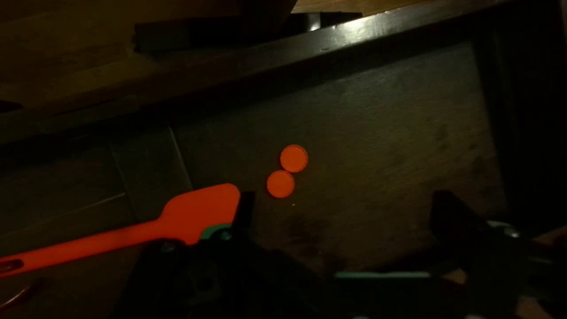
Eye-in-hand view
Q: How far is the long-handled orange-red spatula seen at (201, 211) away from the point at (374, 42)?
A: 24.6 cm
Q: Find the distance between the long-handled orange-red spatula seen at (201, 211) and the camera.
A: 36.1 cm
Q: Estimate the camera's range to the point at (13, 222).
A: 34.1 cm
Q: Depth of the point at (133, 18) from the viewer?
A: 34.6 cm
